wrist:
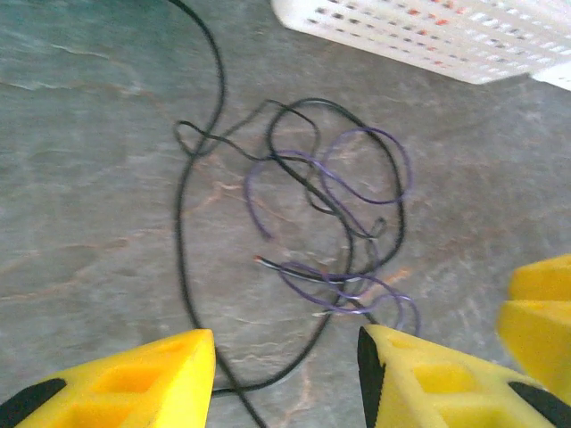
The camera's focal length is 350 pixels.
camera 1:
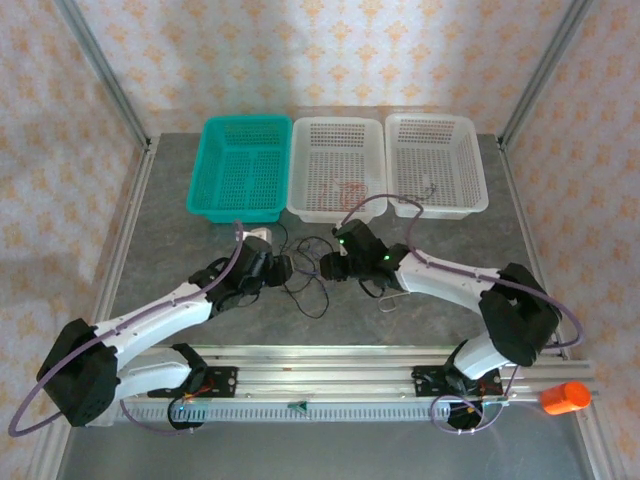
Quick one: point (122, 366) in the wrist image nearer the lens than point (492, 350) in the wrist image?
yes

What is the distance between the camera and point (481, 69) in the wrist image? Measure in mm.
252 mm

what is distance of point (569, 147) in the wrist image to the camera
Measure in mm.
344 mm

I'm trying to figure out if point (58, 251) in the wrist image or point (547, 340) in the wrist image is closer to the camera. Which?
point (547, 340) in the wrist image

